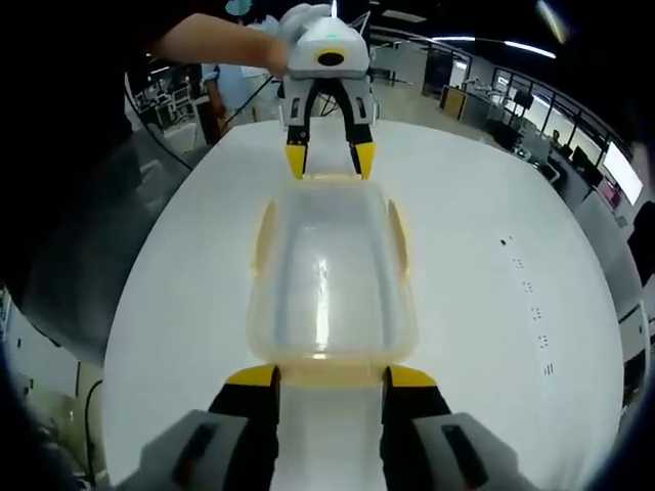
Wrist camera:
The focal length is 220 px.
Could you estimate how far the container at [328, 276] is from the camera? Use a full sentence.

The depth of the container at [328, 276] is 215 mm.

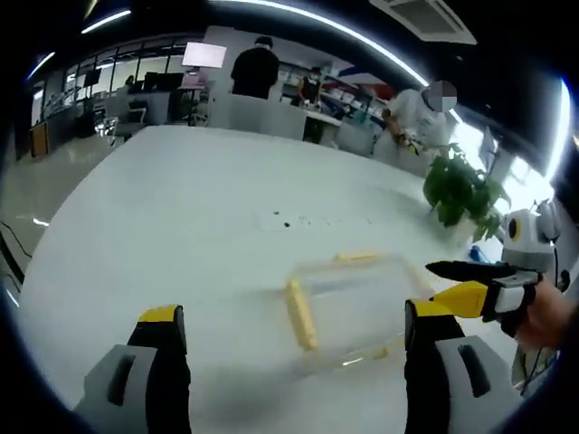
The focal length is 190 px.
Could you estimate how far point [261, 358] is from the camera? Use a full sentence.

The depth of point [261, 358] is 153 mm.

